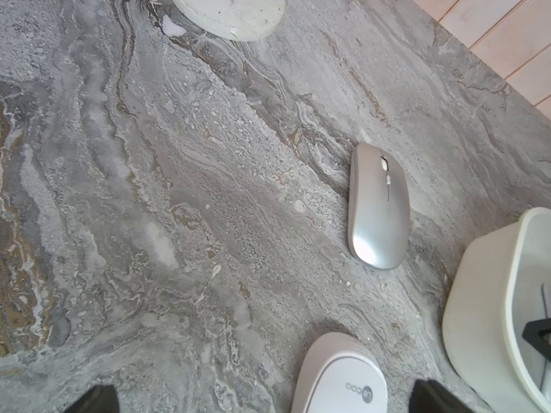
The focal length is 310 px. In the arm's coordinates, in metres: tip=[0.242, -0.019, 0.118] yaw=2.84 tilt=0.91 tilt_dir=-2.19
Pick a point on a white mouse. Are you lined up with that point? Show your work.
White mouse: pixel (338, 411)
Spot straight below the gripper: (197, 371)
Error right in the image ≈ 0.079 m
Error up in the image ≈ -0.021 m
Image right, in the arm's axes = (cos(yaw), sin(yaw)) = (cos(2.84), sin(2.84)) = (-0.955, 0.297)
Image up, in the arm's axes = (-sin(yaw), cos(yaw)) = (-0.297, -0.955)
Move = error right * image right + error up * image up = 0.079 * (-0.955, 0.297) + (-0.021) * (-0.297, -0.955) = (-0.069, 0.044) m
Target = tip + move = (0.242, -0.019) + (-0.069, 0.044) = (0.173, 0.025) m
Length of the move = sqrt((-0.069)^2 + 0.044^2) = 0.082 m
Lined up (within 0.02 m)? 0.082 >= 0.02, so no
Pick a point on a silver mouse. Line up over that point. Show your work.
Silver mouse: pixel (378, 230)
Spot straight below the gripper: (197, 371)
Error right in the image ≈ 0.132 m
Error up in the image ≈ 0.093 m
Image right, in the arm's axes = (cos(yaw), sin(yaw)) = (cos(2.84), sin(2.84)) = (-0.955, 0.297)
Image up, in the arm's axes = (-sin(yaw), cos(yaw)) = (-0.297, -0.955)
Move = error right * image right + error up * image up = 0.132 * (-0.955, 0.297) + 0.093 * (-0.297, -0.955) = (-0.154, -0.050) m
Target = tip + move = (0.242, -0.019) + (-0.154, -0.050) = (0.088, -0.069) m
Length of the move = sqrt((-0.154)^2 + (-0.050)^2) = 0.162 m
Lined up before the move (within 0.02 m)? 0.162 >= 0.02, so no
